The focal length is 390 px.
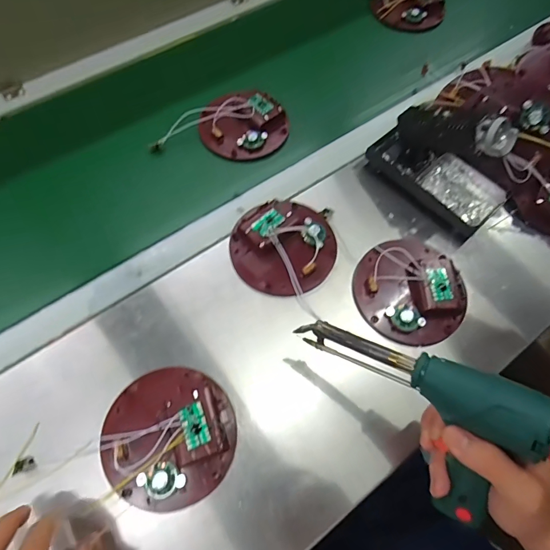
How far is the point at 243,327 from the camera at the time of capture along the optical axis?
1068 mm

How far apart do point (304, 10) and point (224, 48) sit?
0.227 m

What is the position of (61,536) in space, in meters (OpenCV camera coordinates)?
(-0.156, 0.191, 0.285)

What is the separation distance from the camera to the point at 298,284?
432mm

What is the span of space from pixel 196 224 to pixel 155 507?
0.977 feet

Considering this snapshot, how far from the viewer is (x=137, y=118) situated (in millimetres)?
1099

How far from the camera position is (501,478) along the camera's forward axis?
0.254 meters

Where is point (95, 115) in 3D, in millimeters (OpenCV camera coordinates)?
(-482, -429, 1048)

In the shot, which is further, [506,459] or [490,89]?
[490,89]

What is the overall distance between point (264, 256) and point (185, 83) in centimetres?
86.3

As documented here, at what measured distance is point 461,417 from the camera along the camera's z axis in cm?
26.8

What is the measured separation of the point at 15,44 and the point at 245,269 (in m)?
0.911

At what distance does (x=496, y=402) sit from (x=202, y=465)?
249 millimetres

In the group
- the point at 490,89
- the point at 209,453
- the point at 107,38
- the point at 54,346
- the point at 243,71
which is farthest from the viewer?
the point at 243,71

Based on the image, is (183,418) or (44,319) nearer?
(183,418)

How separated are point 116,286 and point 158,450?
188 mm

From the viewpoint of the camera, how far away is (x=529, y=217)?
489 mm

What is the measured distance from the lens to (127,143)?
42.65 inches

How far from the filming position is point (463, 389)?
10.46 inches

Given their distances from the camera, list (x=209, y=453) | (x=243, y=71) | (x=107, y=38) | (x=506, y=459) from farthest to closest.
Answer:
(x=243, y=71)
(x=107, y=38)
(x=209, y=453)
(x=506, y=459)

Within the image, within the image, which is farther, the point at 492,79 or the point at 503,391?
the point at 492,79

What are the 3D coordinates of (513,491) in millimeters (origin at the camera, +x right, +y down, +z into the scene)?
(154, 140, 252)

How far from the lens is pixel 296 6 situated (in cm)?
97.3
